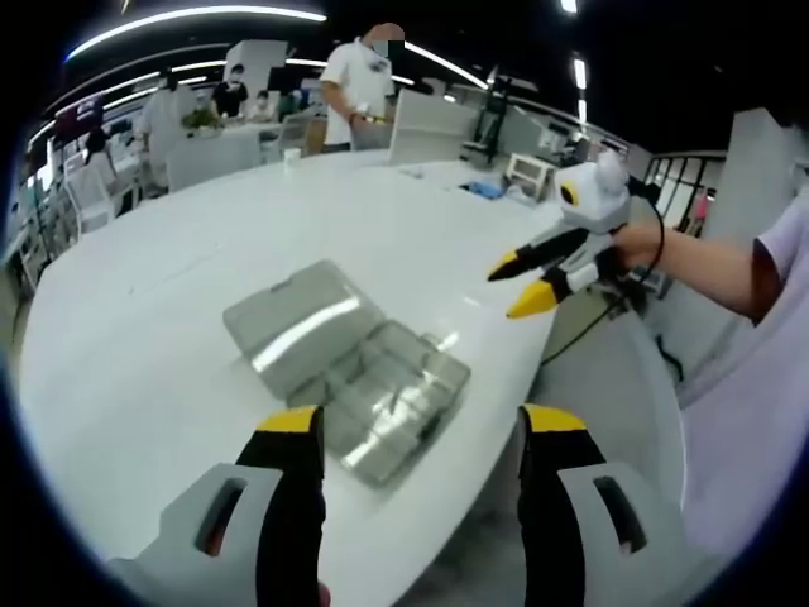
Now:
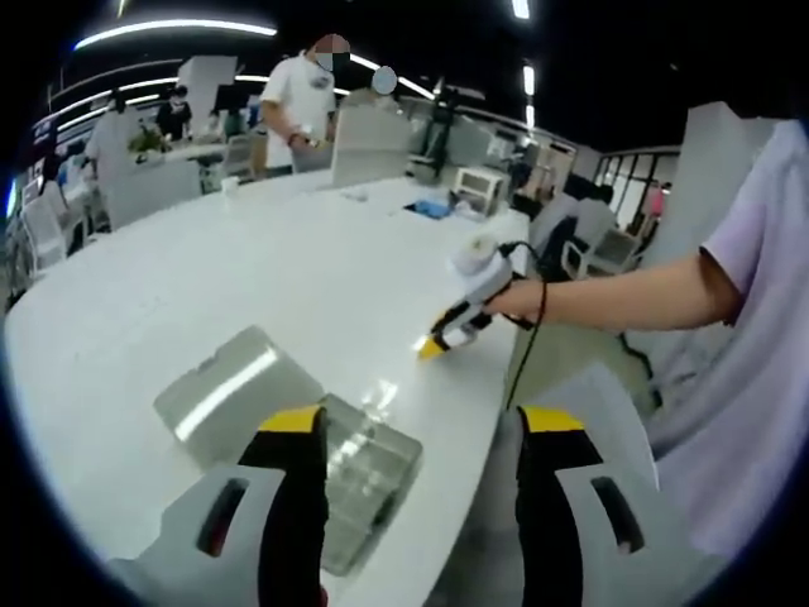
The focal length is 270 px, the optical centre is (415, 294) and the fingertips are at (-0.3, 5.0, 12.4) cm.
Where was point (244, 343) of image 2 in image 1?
[317, 272]
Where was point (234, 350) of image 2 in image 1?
[307, 278]
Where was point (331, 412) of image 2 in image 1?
[390, 341]
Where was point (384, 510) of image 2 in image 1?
[431, 426]
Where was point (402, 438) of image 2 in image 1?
[453, 363]
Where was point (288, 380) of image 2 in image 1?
[356, 305]
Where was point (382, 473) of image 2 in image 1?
[429, 399]
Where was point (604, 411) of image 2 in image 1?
[641, 373]
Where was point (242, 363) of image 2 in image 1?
[314, 289]
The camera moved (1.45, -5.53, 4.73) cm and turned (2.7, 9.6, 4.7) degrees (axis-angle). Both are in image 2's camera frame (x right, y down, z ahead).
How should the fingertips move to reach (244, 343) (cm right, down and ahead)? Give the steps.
Same point in image 1: (317, 272)
Lens distortion: too large to triangulate
Estimated depth ≈ 25.7 cm
Right of the camera ≈ -19.4 cm
Down from the camera ≈ 5.6 cm
From the fingertips = (right, down, depth) − fingertips = (-19.4, 5.6, 25.7) − (-0.3, 5.0, 12.4) = (-19.1, 0.6, 13.3) cm
Between the fingers? no
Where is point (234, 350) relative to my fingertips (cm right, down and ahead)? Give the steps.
Same point in image 1: (307, 278)
Lens distortion: too large to triangulate
Estimated depth ≈ 24.4 cm
Right of the camera ≈ -20.1 cm
Down from the camera ≈ 6.3 cm
From the fingertips = (right, down, depth) − fingertips = (-20.1, 6.3, 24.4) − (-0.3, 5.0, 12.4) = (-19.8, 1.3, 12.0) cm
Between the fingers? no
